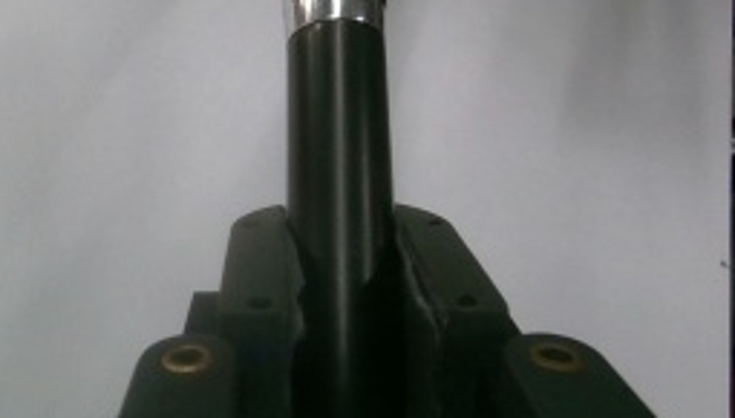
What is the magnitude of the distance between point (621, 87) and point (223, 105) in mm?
157

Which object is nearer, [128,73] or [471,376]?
[471,376]

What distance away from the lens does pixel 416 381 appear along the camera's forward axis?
0.260 ft

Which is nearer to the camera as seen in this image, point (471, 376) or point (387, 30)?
point (471, 376)

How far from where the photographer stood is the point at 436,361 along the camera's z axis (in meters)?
0.07

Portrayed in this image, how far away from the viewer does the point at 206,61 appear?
0.21 m

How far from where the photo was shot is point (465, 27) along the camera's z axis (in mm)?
258

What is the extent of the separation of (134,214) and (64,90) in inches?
2.05

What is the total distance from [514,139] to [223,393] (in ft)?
0.60

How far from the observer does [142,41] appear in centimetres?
20.8

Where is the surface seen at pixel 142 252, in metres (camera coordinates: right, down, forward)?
(-0.062, 0.012, 0.165)

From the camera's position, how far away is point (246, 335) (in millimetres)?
71

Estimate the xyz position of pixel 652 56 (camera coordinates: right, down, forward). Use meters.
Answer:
(0.117, -0.063, 0.279)

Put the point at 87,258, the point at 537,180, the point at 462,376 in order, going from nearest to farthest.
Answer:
the point at 462,376 → the point at 87,258 → the point at 537,180

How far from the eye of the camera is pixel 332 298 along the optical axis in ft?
0.27

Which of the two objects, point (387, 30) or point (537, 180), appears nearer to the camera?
point (537, 180)

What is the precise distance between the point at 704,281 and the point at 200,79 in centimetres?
17.5

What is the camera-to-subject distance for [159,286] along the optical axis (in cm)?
16.1

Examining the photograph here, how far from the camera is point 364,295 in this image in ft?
0.27

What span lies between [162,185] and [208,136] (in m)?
0.02

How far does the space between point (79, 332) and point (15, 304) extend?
0.02 metres

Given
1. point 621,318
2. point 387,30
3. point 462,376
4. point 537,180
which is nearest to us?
point 462,376

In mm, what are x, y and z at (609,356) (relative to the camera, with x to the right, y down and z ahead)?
(68, 42, 188)
